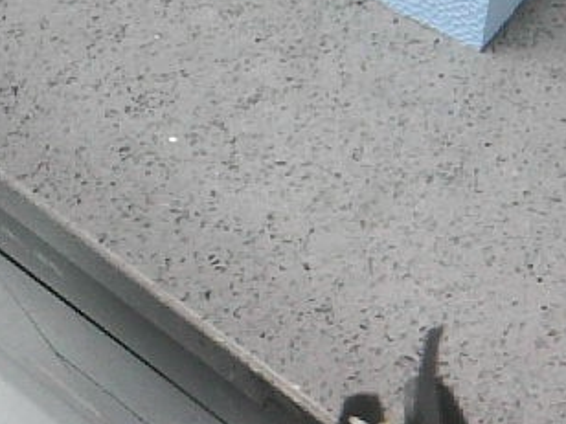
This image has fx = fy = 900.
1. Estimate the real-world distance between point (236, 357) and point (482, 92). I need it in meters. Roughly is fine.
About 0.14 m
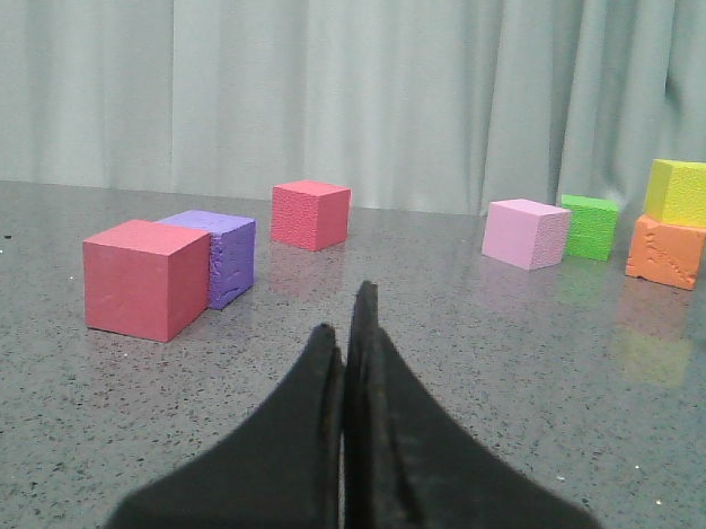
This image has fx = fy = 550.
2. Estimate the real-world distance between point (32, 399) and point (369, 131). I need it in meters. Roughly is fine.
About 0.57 m
